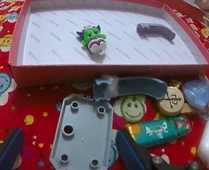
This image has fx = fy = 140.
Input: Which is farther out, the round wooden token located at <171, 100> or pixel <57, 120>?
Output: round wooden token located at <171, 100>
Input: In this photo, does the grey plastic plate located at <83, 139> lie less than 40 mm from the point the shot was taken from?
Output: No
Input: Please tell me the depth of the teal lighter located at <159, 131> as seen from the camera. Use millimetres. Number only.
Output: 120
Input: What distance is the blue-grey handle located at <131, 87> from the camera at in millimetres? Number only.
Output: 140
